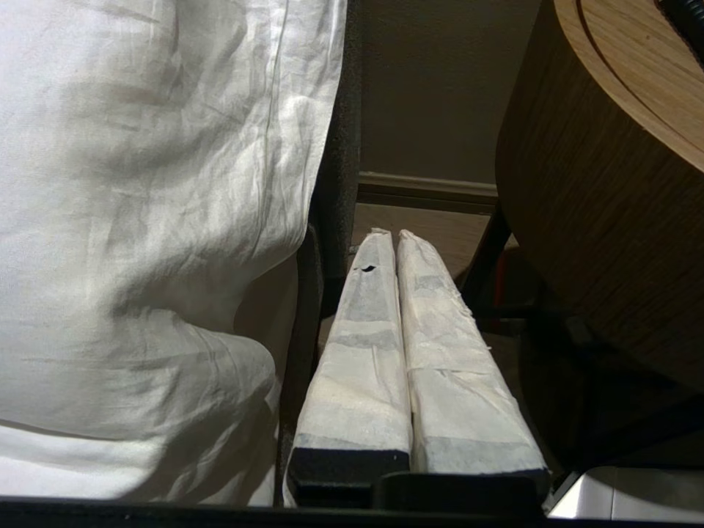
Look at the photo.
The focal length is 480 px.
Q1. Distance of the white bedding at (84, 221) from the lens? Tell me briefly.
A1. Roughly 169 mm.

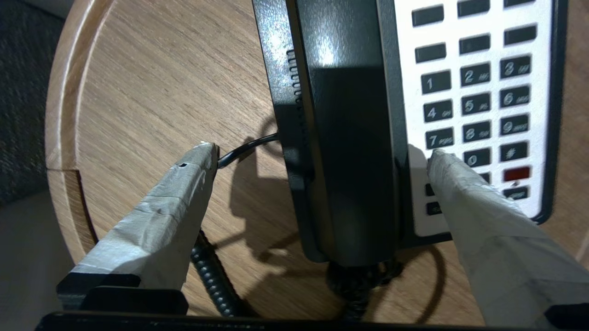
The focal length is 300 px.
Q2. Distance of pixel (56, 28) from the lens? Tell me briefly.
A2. Roughly 462 mm.

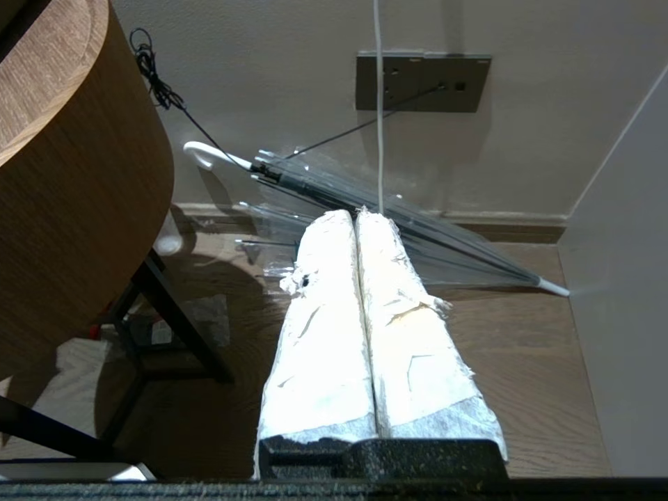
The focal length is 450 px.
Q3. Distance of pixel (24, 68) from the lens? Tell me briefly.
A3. Roughly 302 mm.

